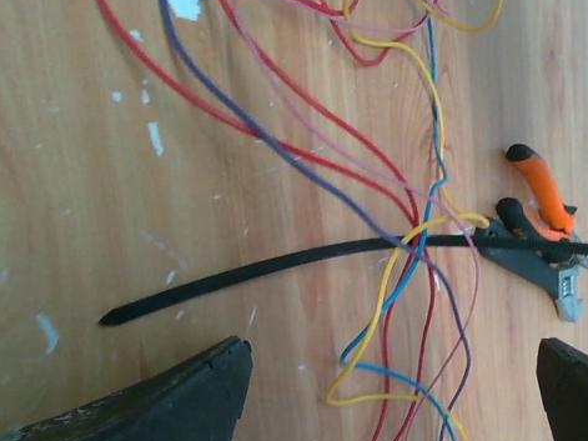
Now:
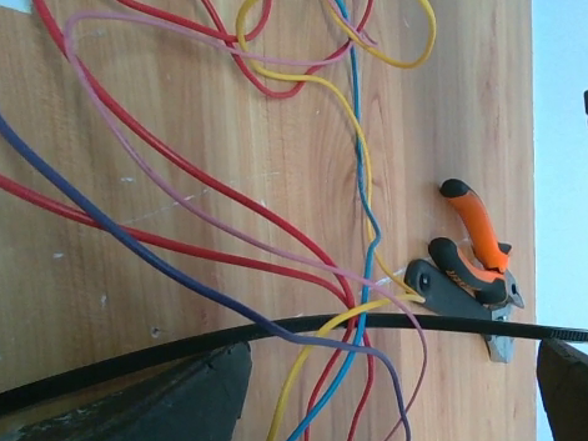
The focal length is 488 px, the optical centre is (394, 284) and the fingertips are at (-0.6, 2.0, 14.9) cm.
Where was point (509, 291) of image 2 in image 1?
[576, 252]
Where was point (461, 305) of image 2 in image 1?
[528, 262]
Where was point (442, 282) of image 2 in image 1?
[509, 240]
